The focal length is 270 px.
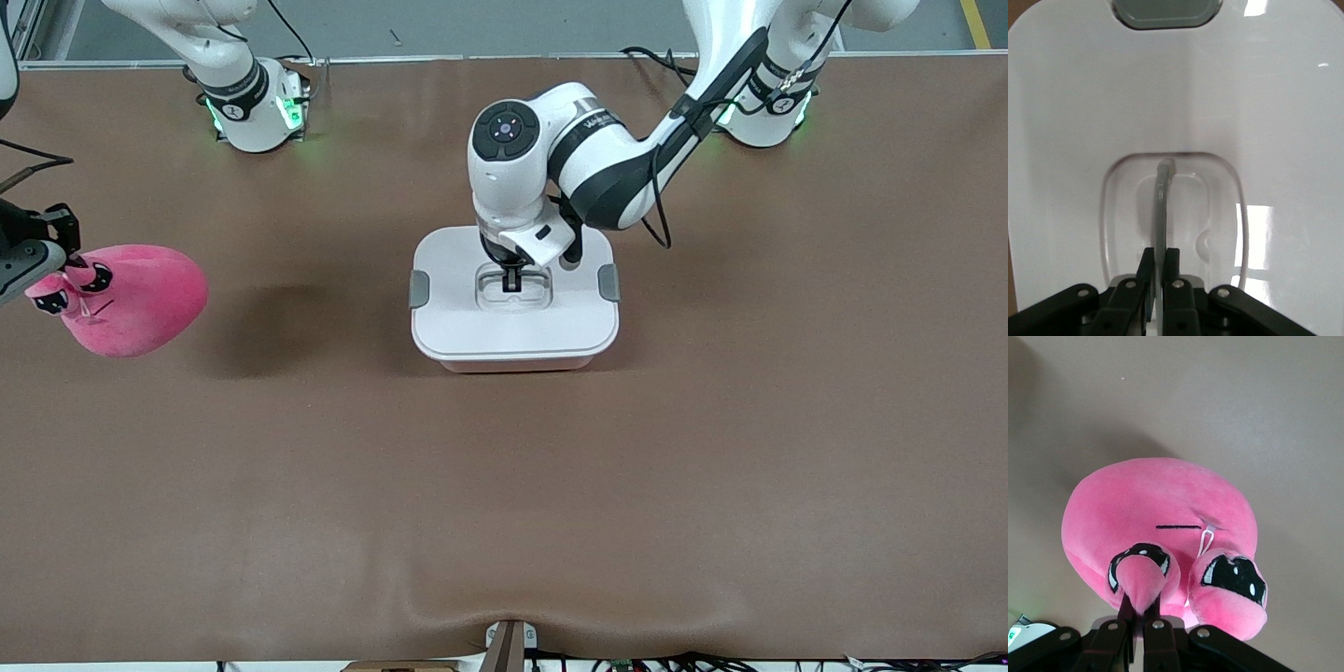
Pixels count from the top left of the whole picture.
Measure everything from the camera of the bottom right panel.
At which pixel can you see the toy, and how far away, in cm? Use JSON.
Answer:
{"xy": [1158, 504], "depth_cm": 22.4}

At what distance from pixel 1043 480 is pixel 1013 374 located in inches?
7.84

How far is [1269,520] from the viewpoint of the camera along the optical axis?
1.722 feet

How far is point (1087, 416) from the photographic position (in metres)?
0.49

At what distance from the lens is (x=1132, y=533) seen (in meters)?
0.20

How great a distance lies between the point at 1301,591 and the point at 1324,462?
0.26 m

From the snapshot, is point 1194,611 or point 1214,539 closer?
point 1194,611

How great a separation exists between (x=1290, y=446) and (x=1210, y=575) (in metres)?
0.39

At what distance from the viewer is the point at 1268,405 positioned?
1.537ft

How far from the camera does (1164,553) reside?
177 millimetres

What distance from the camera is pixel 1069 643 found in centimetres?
10.2

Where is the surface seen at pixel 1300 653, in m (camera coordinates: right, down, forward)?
(0.272, 0.329, 0.605)

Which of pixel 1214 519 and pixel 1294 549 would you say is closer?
pixel 1214 519

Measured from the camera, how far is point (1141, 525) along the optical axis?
0.689 feet

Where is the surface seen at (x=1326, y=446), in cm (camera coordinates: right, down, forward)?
(26.1, -10.0, 48.2)

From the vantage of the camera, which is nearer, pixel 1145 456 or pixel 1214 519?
pixel 1214 519

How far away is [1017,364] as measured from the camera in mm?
468

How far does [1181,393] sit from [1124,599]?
1.339ft
